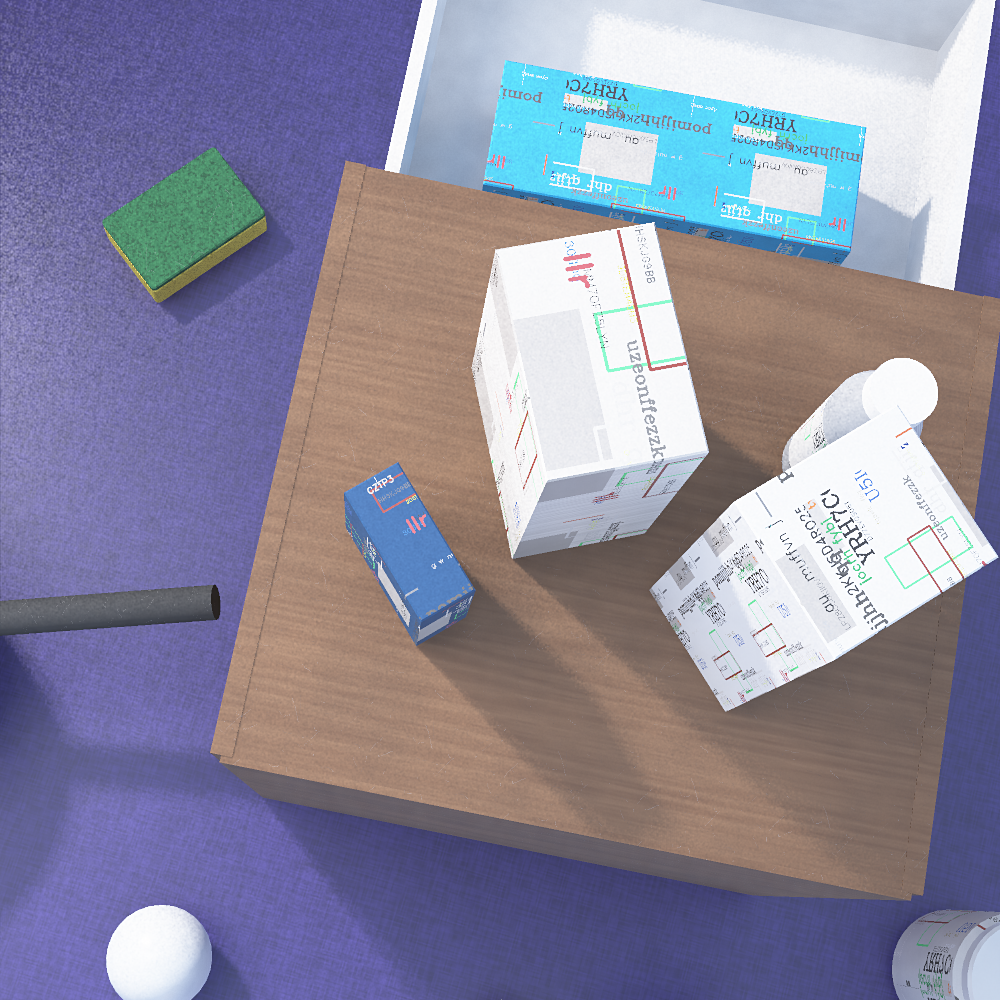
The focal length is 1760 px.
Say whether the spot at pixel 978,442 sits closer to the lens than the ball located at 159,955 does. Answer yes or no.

Yes.

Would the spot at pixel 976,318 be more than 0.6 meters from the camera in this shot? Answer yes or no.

Yes.

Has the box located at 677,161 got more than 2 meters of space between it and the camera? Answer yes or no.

No.

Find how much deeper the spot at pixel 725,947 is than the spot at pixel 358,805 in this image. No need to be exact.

0.17 meters.

